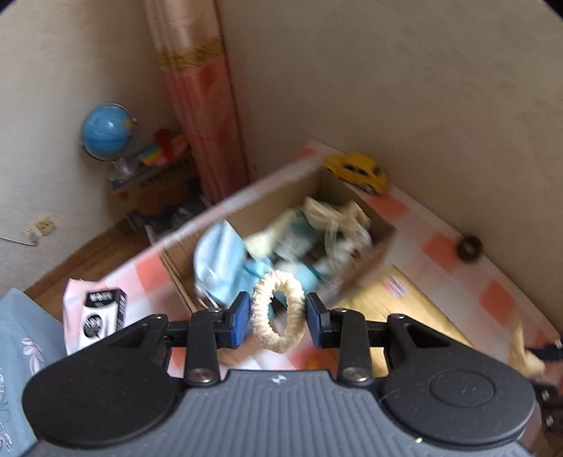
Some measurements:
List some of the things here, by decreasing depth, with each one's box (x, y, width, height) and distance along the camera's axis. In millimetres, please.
1. cardboard box: [110, 154, 89, 75], 884 mm
2. blue globe: [81, 103, 55, 58], 677 mm
3. pink curtain: [145, 0, 103, 203], 476 mm
4. yellow toy car: [324, 153, 64, 42], 392 mm
5. cardboard box: [160, 168, 235, 144], 349 mm
6. light blue cloth: [194, 220, 52, 86], 274 mm
7. beige ribbon bow: [303, 197, 68, 76], 268 mm

